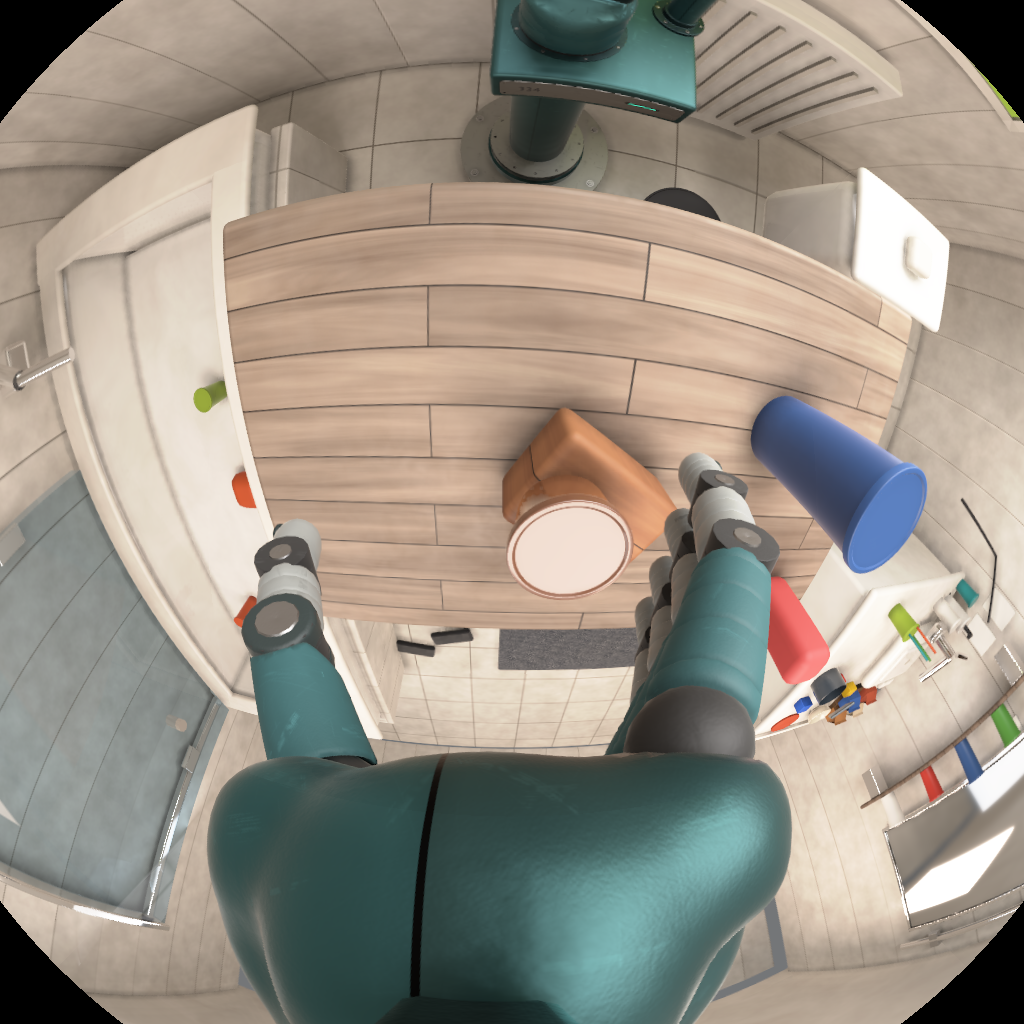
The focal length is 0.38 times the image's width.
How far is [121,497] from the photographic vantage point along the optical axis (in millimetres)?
1038

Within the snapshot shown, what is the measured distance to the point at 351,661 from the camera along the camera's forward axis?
1543 mm

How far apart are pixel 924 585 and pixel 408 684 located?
2957 mm

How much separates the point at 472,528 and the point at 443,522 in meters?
0.035

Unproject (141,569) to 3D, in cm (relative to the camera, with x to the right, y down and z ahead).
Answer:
(-163.4, 25.4, 114.0)

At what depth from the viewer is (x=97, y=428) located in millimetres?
865

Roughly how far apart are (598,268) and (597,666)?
2.382m

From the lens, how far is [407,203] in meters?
0.264

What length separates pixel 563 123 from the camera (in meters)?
0.551

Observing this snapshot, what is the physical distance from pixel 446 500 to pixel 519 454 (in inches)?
3.96

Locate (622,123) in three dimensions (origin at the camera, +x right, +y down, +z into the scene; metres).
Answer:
(0.377, -1.324, 0.805)

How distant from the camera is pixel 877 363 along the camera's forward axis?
1.077 feet

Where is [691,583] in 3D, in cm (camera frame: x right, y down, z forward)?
(3.6, 1.4, 7.1)

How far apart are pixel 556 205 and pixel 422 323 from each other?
16.8cm

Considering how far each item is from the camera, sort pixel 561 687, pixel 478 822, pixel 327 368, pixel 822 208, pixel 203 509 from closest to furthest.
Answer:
pixel 478 822
pixel 327 368
pixel 822 208
pixel 203 509
pixel 561 687

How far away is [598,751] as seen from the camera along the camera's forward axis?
309.8cm

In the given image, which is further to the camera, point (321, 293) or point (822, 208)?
point (822, 208)

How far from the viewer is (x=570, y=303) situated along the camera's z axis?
32.3 centimetres

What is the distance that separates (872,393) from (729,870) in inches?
24.17

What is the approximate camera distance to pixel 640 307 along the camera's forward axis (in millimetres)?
323

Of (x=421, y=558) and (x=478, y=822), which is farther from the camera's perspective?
(x=421, y=558)

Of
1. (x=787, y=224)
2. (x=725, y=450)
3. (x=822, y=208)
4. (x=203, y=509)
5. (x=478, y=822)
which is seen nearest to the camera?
(x=478, y=822)

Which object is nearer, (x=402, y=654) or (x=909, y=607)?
(x=909, y=607)
